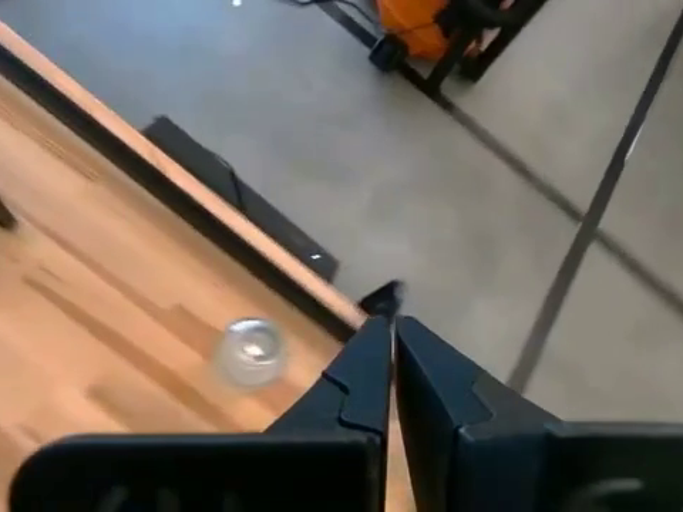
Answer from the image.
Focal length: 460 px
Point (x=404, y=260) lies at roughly 1.58 metres from the camera.
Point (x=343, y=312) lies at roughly 0.50 metres from the camera.
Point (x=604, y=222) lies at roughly 1.97 metres from the camera.
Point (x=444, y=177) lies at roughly 1.75 metres from the camera.
